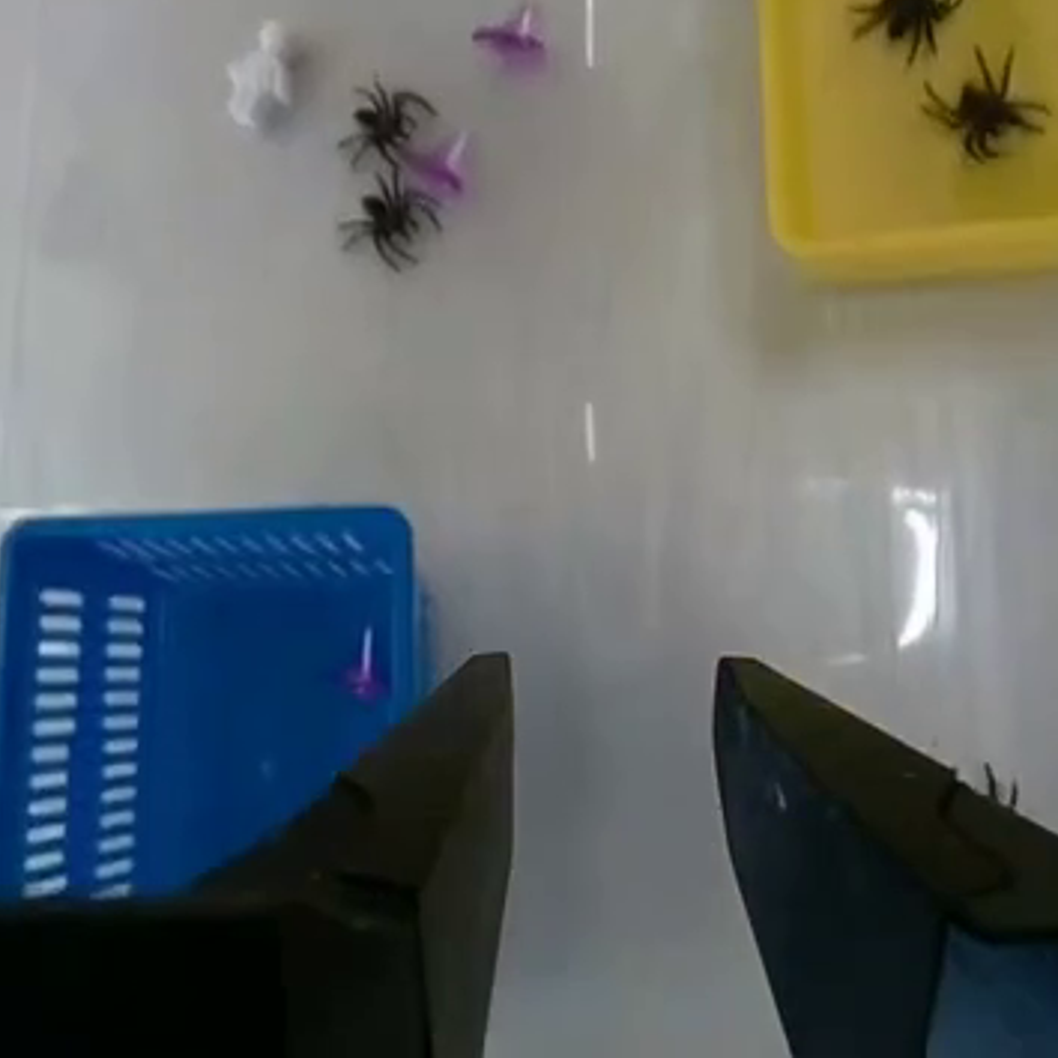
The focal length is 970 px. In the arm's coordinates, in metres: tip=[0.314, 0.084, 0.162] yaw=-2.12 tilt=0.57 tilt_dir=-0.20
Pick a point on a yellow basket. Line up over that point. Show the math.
Yellow basket: pixel (1026, 162)
Going straight down, the gripper lands at: (697, 702)
Error right in the picture: about 0.096 m
Error up in the picture: about 0.147 m
Picture right, in the arm's axes = (cos(yaw), sin(yaw)) = (cos(-2.12), sin(-2.12)) = (-0.522, -0.853)
Picture up, in the arm's axes = (-sin(yaw), cos(yaw)) = (0.853, -0.522)
Move = error right * picture right + error up * picture up = 0.096 * (-0.522, -0.853) + 0.147 * (0.853, -0.522) = (0.075, -0.159) m
Goal = tip + move = (0.314, 0.084) + (0.075, -0.159) = (0.389, -0.075) m
Length of the move = sqrt(0.075^2 + (-0.159)^2) = 0.176 m
Lined up before the move (within 0.02 m)? 0.176 >= 0.02, so no
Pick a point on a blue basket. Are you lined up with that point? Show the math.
Blue basket: pixel (210, 685)
Going straight down, the gripper lands at: (697, 702)
Error right in the picture: about -0.146 m
Error up in the picture: about 0.005 m
Picture right, in the arm's axes = (cos(yaw), sin(yaw)) = (cos(-2.12), sin(-2.12)) = (-0.522, -0.853)
Picture up, in the arm's axes = (-sin(yaw), cos(yaw)) = (0.853, -0.522)
Move = error right * picture right + error up * picture up = -0.146 * (-0.522, -0.853) + 0.005 * (0.853, -0.522) = (0.080, 0.122) m
Goal = tip + move = (0.314, 0.084) + (0.080, 0.122) = (0.394, 0.206) m
Length of the move = sqrt(0.080^2 + 0.122^2) = 0.146 m
Lined up (within 0.02 m)? 0.146 >= 0.02, so no
